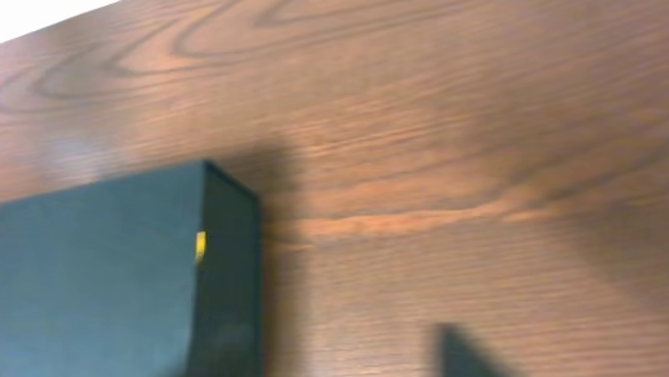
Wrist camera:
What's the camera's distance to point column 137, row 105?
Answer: 17.7 inches.
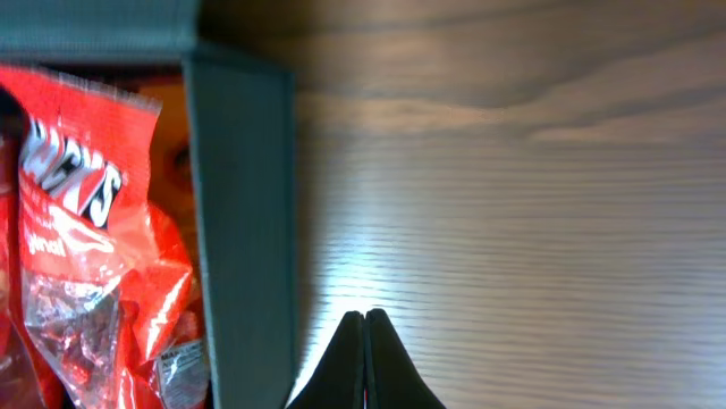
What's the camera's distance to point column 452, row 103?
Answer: 6.7 inches.
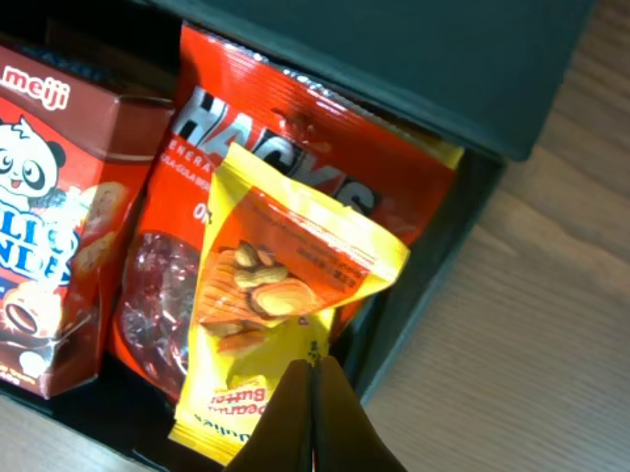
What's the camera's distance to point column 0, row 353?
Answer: 7.0 inches.
